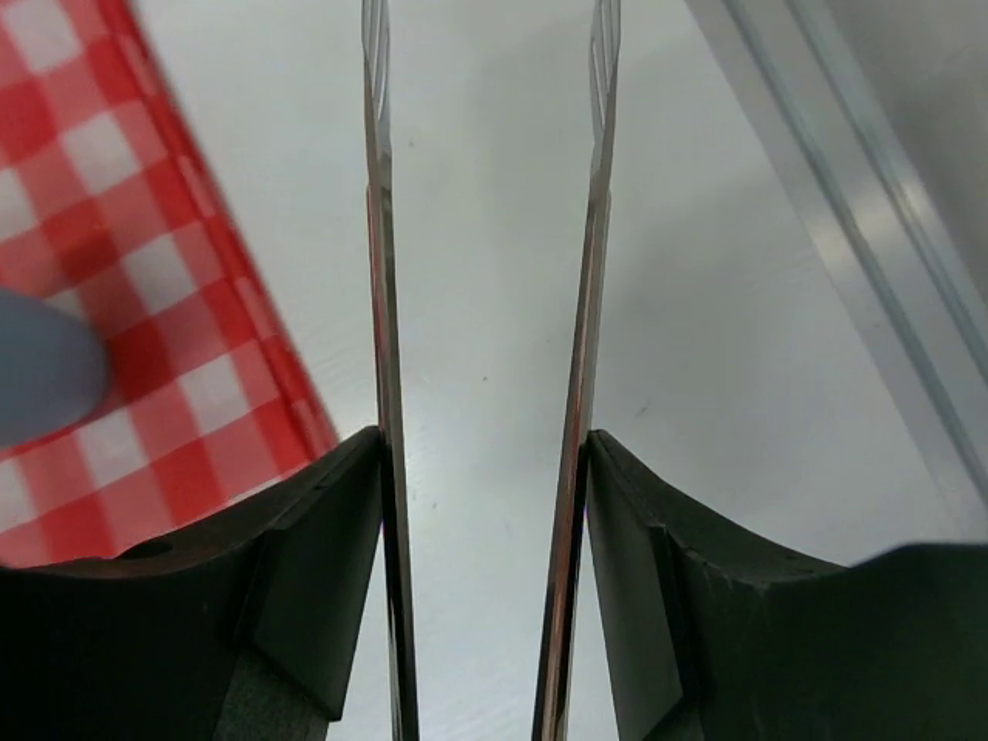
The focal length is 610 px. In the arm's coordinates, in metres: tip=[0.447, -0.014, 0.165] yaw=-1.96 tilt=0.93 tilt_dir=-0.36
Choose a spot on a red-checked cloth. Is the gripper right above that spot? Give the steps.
Red-checked cloth: pixel (115, 227)
Where the gripper would land: (508, 424)
Error right in the picture ≈ -0.188 m
Error up in the picture ≈ 0.093 m
Picture right, in the arm's axes = (cos(yaw), sin(yaw)) = (cos(-1.96), sin(-1.96)) = (-0.379, -0.925)
Picture up, in the arm's axes = (-sin(yaw), cos(yaw)) = (0.925, -0.379)
Move = error right × picture right + error up × picture up = -0.188 × (-0.379, -0.925) + 0.093 × (0.925, -0.379) = (0.157, 0.139) m
Target = tip + move = (0.447, -0.014) + (0.157, 0.139) = (0.604, 0.125) m
Distance to move = √(0.157² + 0.139²) = 0.210 m
Lined up (within 0.02 m)? 0.210 ≥ 0.02, so no
